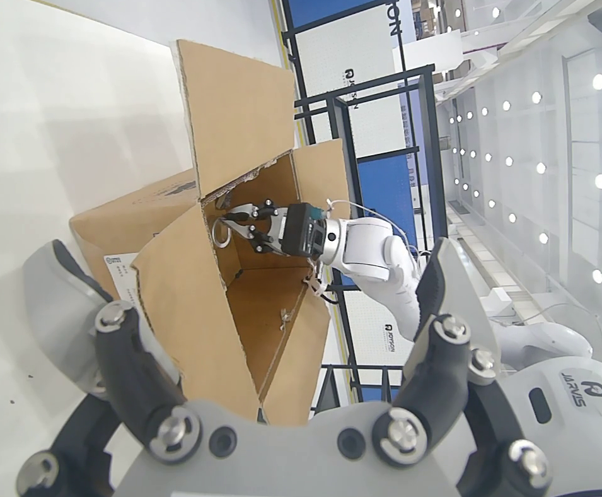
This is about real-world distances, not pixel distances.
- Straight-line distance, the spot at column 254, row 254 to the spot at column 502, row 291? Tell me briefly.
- roughly 5.93 meters
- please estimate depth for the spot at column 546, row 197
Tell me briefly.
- Somewhere near 4.72 meters.
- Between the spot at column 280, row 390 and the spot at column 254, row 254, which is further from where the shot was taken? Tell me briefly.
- The farther one is the spot at column 254, row 254.
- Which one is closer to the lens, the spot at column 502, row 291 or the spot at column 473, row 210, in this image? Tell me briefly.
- Looks like the spot at column 502, row 291.
